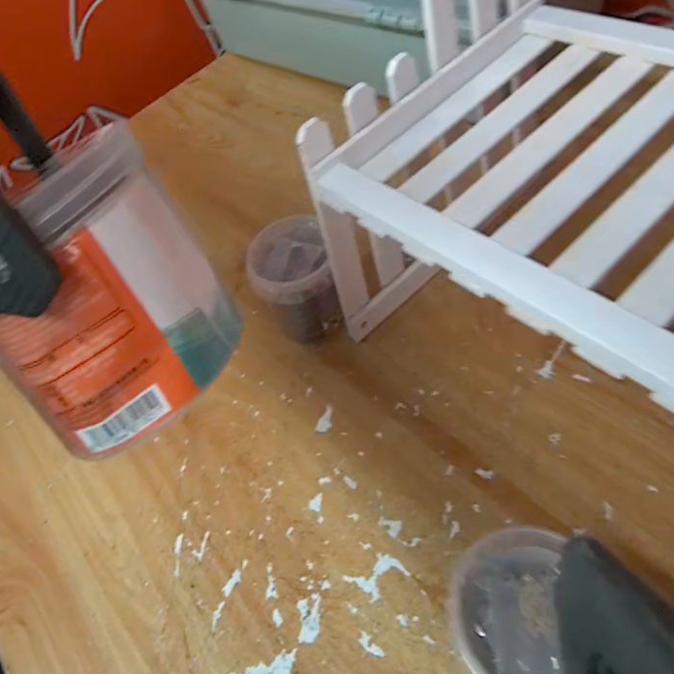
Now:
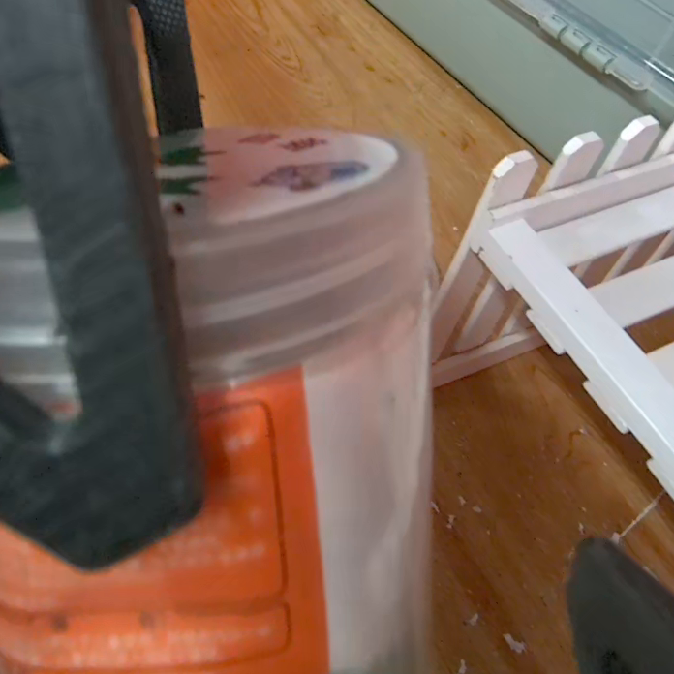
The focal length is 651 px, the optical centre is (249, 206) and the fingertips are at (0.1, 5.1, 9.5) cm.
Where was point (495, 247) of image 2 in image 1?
[324, 190]
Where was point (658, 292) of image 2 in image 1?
[452, 165]
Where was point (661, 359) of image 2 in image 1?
[453, 209]
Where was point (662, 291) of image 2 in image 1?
[456, 162]
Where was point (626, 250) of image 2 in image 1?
[428, 148]
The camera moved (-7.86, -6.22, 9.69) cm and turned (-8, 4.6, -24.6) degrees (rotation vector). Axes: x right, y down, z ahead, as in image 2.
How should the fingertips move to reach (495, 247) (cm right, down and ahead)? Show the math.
Match in image 1: (324, 190)
Lens distortion: small
With the camera's turn undone = (324, 190) rotated by (8, -4.6, 24.6) degrees = (293, 123)
Shift in x = 293 - 495 = -202 px
Pixels from centre = 293 - 249 = 44 px
Depth = (focal length * move right - pixels from centre * move ahead) / shift = (651 * (-7.86) - 44 * 9.69) / (-202) = (-5116.86 - 426.36) / (-202) = -5543.22 / (-202) = 27.4 cm
Right of the camera = (x - centre x) * depth / focal length = (495 - 249) * 27.4 / 651 = 10.4 cm
Down from the camera = (y - centre y) * depth / focal length = (247 - 206) * 27.4 / 651 = 1.7 cm
From the fingertips = (right, down, depth) - fingertips = (10.4, 1.7, 27.4) - (0.1, 5.1, 9.5) = (10.3, -3.4, 17.9) cm
Would closing now pinch that exact spot? no
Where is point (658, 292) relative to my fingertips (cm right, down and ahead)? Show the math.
Match in image 1: (452, 165)
Lens distortion: small
With the camera's turn undone = (452, 165) rotated by (8, -4.6, 24.6) degrees = (417, 154)
Shift in x = 417 - 658 = -241 px
Pixels from centre = 417 - 249 = 168 px
Depth = (focal length * move right - pixels from centre * move ahead) / shift = (651 * (-7.86) - 168 * 9.69) / (-241) = (-5116.86 - 1627.92) / (-241) = -6744.78 / (-241) = 28.0 cm
Right of the camera ≈ 17.6 cm
Down from the camera ≈ 3.5 cm
From the fingertips = (right, down, depth) - fingertips = (17.6, 3.5, 28.0) - (0.1, 5.1, 9.5) = (17.5, -1.6, 18.5) cm
Would closing now pinch that exact spot? no
